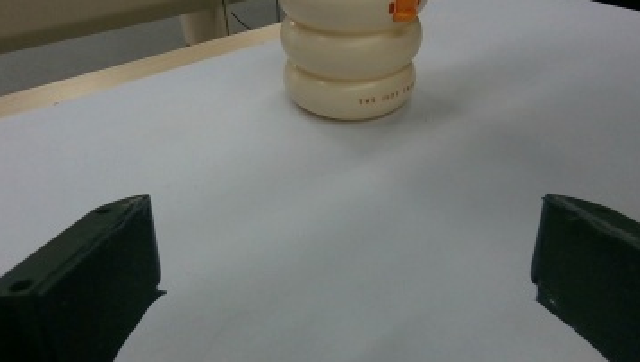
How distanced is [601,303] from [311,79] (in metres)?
0.230

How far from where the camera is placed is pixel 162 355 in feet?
0.528

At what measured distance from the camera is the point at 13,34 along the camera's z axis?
129.5 centimetres

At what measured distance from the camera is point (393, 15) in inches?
9.26

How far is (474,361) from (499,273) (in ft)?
0.162

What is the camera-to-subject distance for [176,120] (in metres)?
0.297

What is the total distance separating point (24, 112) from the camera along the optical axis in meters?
0.311

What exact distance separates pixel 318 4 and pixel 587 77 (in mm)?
258

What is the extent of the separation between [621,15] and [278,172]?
46.2 cm

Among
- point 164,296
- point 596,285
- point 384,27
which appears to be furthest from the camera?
point 384,27

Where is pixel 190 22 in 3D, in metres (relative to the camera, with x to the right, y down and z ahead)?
(-0.618, -0.759, 1.841)

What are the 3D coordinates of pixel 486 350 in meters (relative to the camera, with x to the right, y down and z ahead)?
(0.069, 0.071, 0.163)

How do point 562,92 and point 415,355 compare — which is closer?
point 415,355

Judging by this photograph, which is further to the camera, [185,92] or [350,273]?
[185,92]

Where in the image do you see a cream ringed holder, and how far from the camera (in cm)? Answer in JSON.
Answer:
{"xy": [355, 56], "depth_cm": 25.3}

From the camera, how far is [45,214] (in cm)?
22.4

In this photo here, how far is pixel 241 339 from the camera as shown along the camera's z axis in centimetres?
16.7

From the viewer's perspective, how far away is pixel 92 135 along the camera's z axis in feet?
0.933
